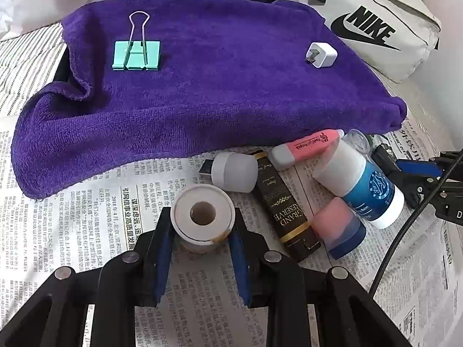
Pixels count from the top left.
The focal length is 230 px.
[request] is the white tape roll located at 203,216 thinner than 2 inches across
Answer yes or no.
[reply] yes
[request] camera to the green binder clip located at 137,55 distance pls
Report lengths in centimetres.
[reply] 17.8 centimetres
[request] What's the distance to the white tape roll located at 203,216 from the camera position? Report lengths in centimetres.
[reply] 10.9 centimetres
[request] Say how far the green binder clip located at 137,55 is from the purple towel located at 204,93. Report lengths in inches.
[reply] 2.8 inches
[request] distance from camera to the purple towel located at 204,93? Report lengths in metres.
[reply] 0.178 metres
